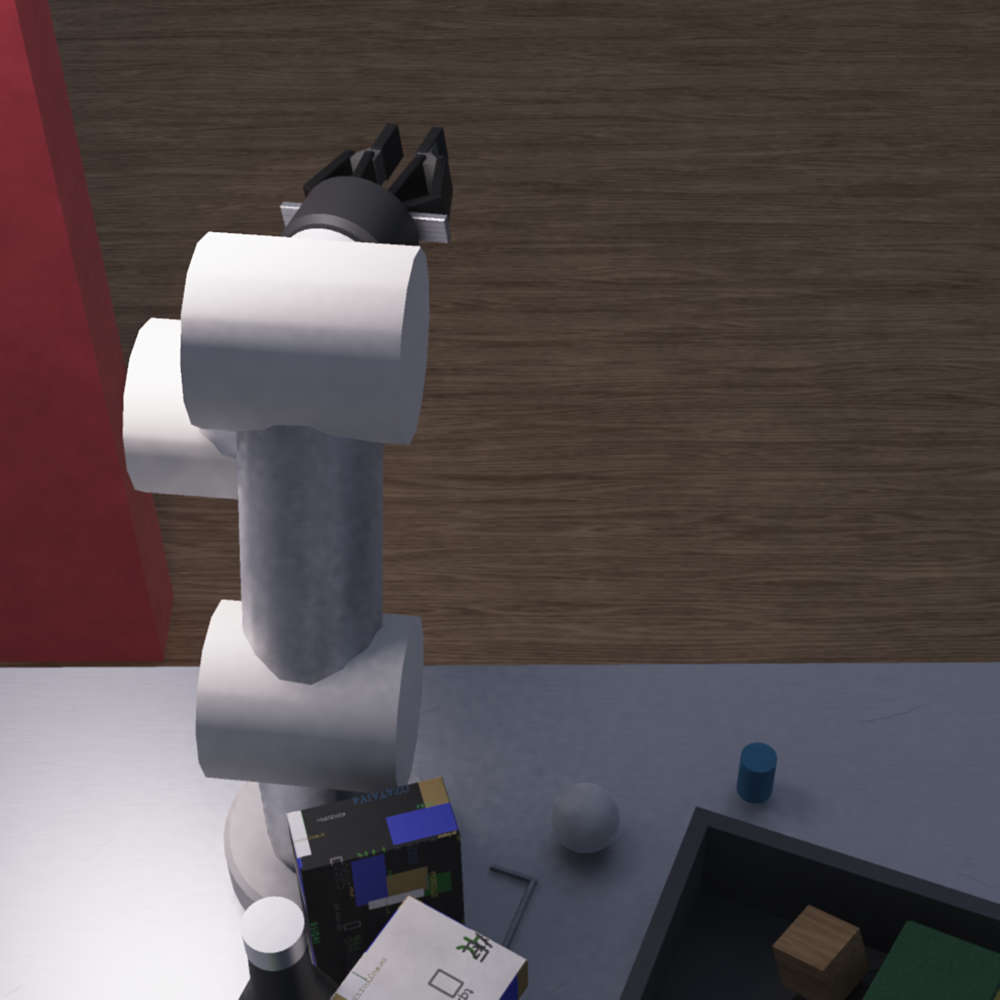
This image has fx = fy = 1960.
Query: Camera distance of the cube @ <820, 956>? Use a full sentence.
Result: The z-distance from the camera to the cube @ <820, 956> is 108.1 cm.
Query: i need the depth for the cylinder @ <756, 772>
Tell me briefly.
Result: The depth at the cylinder @ <756, 772> is 121.8 cm.
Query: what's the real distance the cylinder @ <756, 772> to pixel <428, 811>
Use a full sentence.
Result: The real-world distance between the cylinder @ <756, 772> and pixel <428, 811> is approximately 27.2 cm.
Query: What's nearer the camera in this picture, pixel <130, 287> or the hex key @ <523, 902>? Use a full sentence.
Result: Comparing pixel <130, 287> and the hex key @ <523, 902>, the smaller distance from the camera belongs to the hex key @ <523, 902>.
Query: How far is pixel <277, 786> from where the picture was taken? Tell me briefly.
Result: The distance from the camera to pixel <277, 786> is 110.8 cm.
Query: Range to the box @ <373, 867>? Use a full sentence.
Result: The camera sees the box @ <373, 867> at a depth of 102.2 cm.
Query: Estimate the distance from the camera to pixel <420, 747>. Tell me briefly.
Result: Looking through the camera, pixel <420, 747> is about 127.6 cm away.
